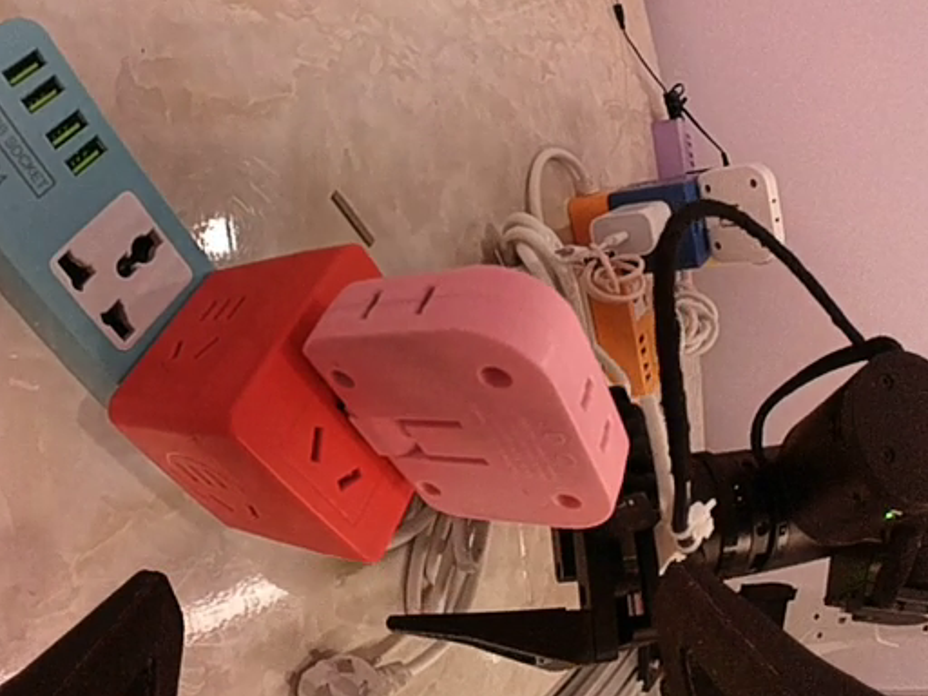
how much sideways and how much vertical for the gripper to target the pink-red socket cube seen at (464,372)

In its own frame, the gripper should go toward the pink-red socket cube seen at (464,372) by 9 mm right and 23 mm up.

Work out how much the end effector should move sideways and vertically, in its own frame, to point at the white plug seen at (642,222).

The alignment correction needed for the white plug seen at (642,222) in the gripper frame is 143 mm right and 41 mm down.

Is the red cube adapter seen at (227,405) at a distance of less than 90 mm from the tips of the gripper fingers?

yep

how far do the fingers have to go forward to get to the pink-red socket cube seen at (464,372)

Along the tool axis, the pink-red socket cube seen at (464,372) sits beyond the tool tip by 33 mm.

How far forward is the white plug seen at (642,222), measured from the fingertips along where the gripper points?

Along where the gripper points, the separation between its tips and the white plug seen at (642,222) is 289 mm.

